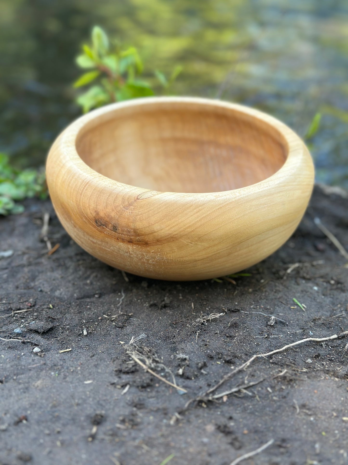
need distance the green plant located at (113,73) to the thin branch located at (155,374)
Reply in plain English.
Best guess: 34.9 cm.
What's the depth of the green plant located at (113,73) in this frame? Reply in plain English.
Somewhere near 68.1 cm.
